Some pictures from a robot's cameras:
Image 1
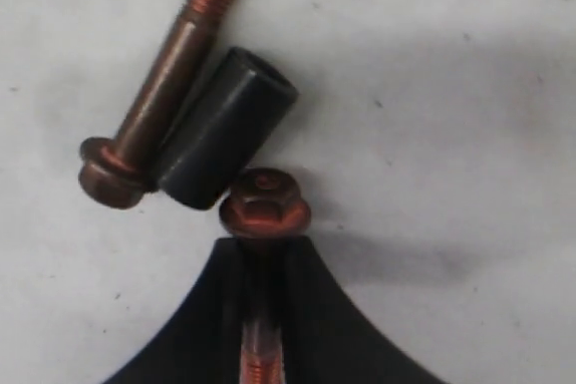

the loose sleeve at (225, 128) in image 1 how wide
1.7 centimeters
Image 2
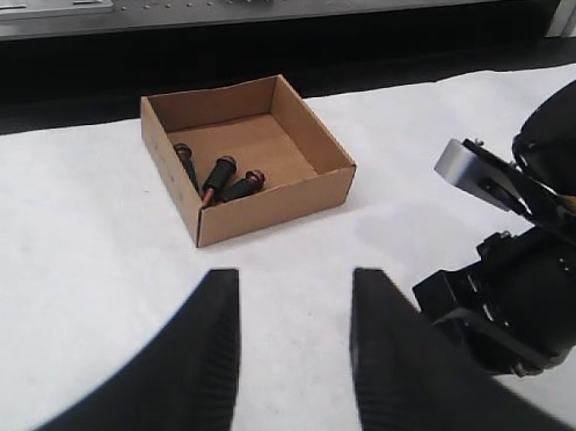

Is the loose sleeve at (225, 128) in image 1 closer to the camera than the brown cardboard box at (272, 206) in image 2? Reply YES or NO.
YES
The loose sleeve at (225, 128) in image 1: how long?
3.5 centimeters
